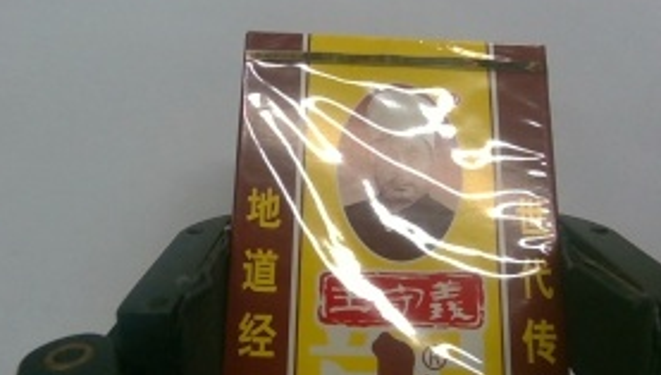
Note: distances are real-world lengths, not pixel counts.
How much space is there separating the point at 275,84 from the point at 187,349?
50mm

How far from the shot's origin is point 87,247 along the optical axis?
5.62 inches

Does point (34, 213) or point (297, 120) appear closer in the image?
point (297, 120)

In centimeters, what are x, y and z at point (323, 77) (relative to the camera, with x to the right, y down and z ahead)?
(-0.1, -2.0, 9.6)

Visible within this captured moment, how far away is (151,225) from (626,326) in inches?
4.68

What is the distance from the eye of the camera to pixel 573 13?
179 millimetres

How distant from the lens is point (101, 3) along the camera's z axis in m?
0.183

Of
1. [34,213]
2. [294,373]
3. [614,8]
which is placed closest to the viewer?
[294,373]

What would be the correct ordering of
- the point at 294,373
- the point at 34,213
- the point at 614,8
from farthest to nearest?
the point at 614,8 → the point at 34,213 → the point at 294,373

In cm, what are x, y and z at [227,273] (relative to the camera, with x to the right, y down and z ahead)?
(-1.7, 1.4, 8.5)

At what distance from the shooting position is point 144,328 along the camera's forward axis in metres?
0.065

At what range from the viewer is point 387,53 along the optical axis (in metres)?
0.098

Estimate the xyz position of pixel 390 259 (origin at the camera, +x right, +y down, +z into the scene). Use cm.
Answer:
(1.0, 1.2, 8.5)

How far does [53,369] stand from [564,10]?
183 mm

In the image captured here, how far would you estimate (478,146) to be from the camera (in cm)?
9.2

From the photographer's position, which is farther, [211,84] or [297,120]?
[211,84]

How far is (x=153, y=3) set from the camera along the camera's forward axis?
182mm

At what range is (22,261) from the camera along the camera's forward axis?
0.141m

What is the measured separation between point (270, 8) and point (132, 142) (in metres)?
0.065

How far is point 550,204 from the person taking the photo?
0.089 meters
